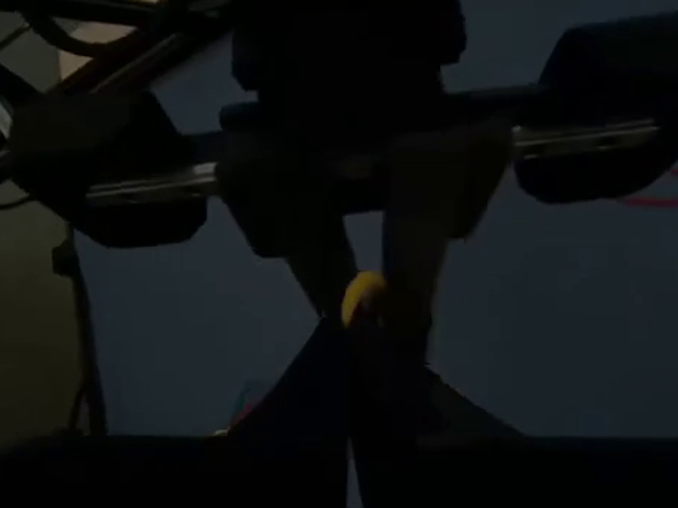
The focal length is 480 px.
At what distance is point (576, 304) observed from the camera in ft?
1.062

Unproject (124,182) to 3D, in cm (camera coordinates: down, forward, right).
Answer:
(-2.1, 13.5, -6.2)

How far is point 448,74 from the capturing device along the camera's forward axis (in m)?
0.414

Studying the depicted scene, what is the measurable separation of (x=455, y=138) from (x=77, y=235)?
1.583 ft

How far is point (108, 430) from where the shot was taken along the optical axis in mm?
406

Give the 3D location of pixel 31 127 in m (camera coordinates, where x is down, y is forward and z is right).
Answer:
(-0.034, 0.123, -0.083)

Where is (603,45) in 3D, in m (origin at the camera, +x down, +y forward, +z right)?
(-0.048, 0.114, 0.060)

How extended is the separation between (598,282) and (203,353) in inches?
11.85

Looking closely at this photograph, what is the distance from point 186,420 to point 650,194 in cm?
37.8

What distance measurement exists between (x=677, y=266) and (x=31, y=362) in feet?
5.701

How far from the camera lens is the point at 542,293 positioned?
0.333 m

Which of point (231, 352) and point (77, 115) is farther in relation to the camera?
point (231, 352)

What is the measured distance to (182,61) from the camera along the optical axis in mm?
531

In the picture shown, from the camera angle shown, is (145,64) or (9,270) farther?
(9,270)

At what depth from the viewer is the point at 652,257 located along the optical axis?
0.320 meters

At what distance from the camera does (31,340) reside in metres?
1.528

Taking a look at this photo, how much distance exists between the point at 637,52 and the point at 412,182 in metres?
0.057

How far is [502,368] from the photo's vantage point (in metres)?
0.324

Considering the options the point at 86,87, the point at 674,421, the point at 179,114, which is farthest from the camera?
the point at 86,87

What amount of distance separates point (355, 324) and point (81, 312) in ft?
1.457

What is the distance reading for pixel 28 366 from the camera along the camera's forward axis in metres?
1.495

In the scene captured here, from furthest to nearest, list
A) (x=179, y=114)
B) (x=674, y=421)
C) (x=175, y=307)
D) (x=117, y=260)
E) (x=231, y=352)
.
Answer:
(x=179, y=114) → (x=117, y=260) → (x=175, y=307) → (x=231, y=352) → (x=674, y=421)

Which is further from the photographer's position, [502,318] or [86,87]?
[86,87]
